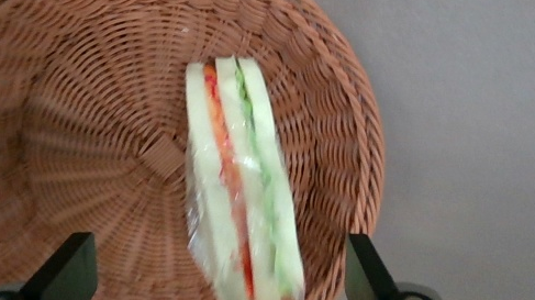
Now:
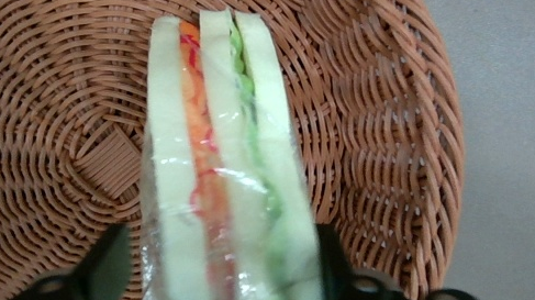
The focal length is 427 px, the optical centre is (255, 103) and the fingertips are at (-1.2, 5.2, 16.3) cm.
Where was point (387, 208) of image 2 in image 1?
[341, 178]
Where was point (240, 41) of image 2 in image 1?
[242, 77]
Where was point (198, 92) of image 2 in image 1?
[218, 113]
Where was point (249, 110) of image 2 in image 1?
[250, 122]
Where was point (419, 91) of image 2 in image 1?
[352, 107]
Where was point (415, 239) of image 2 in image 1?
[356, 196]
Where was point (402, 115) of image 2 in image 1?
[346, 120]
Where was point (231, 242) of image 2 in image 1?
[243, 198]
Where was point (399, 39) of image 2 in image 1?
[338, 75]
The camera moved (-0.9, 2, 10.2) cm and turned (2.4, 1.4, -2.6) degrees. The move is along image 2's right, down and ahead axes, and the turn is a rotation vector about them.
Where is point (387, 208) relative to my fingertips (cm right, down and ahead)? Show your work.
In image 1: (341, 178)
Lens distortion: small
Corrected for the turn = (341, 178) rotated by (-2.4, -1.4, 2.6) degrees = (327, 200)
Disparity in x = 327 - 387 = -60 px
Pixels from centre = 327 - 255 = 72 px
Depth = (focal length × move right - pixels from centre × move ahead) / disparity = (427 × (-0.9) - 72 × 10.2) / (-60) = (-384.3 - 734.4) / (-60) = -1118.7 / (-60) = 18.6 cm
Right of the camera = (x - centre x) × depth / focal length = (387 - 255) × 18.6 / 427 = 5.7 cm
Down from the camera = (y - centre y) × depth / focal length = (208 - 103) × 18.6 / 427 = 4.6 cm
From the fingertips = (right, down, depth) - fingertips = (5.7, 4.6, 18.6) - (-1.2, 5.2, 16.3) = (6.9, -0.6, 2.3) cm
Would closing now pinch that exact spot? no
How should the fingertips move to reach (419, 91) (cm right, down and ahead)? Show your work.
In image 1: (352, 107)
Lens distortion: small
Corrected for the turn = (352, 107) rotated by (-2.4, -1.4, 2.6) degrees = (341, 129)
Disparity in x = 341 - 419 = -78 px
Pixels from centre = 341 - 255 = 86 px
Depth = (focal length × move right - pixels from centre × move ahead) / disparity = (427 × (-0.9) - 86 × 10.2) / (-78) = (-384.3 - 877.2) / (-78) = -1261.5 / (-78) = 16.2 cm
Right of the camera = (x - centre x) × depth / focal length = (419 - 255) × 16.2 / 427 = 6.2 cm
Down from the camera = (y - centre y) × depth / focal length = (91 - 103) × 16.2 / 427 = -0.5 cm
From the fingertips = (right, down, depth) - fingertips = (6.2, -0.5, 16.2) - (-1.2, 5.2, 16.3) = (7.4, -5.7, -0.1) cm
Would closing now pinch that exact spot? no
